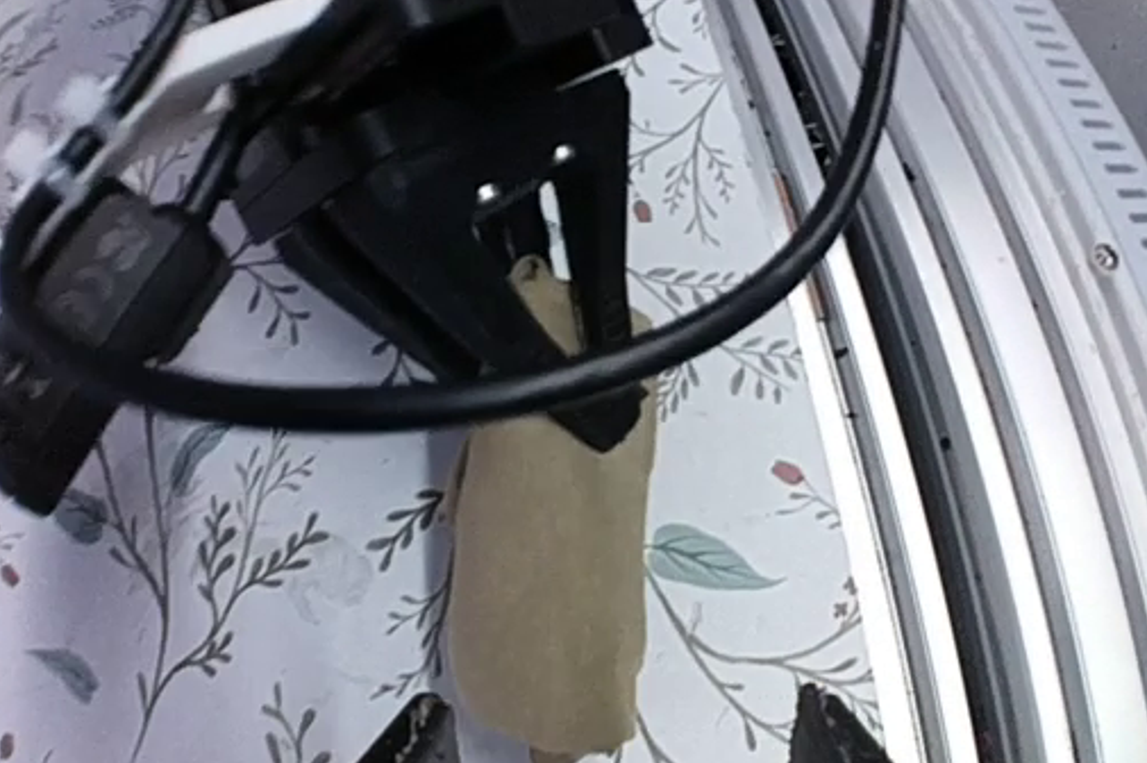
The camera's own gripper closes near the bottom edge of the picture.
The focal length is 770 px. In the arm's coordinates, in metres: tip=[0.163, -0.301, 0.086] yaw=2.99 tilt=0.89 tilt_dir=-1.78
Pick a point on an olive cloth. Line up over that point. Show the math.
Olive cloth: pixel (546, 609)
Spot straight below the gripper: (607, 713)
Offset right in the picture ≈ -0.012 m
Offset up in the picture ≈ 0.021 m
Picture right, in the arm's axes = (cos(yaw), sin(yaw)) = (cos(2.99), sin(2.99)) = (-0.989, 0.151)
Picture up, in the arm's axes = (-sin(yaw), cos(yaw)) = (-0.151, -0.989)
Move = offset right × picture right + offset up × picture up = -0.012 × (-0.989, 0.151) + 0.021 × (-0.151, -0.989) = (0.009, -0.023) m
Target = tip + move = (0.163, -0.301) + (0.009, -0.023) = (0.172, -0.324) m
Distance to move = √(0.009² + (-0.023)²) = 0.025 m
Lined up already (within 0.02 m)? 0.025 ≥ 0.02, so no
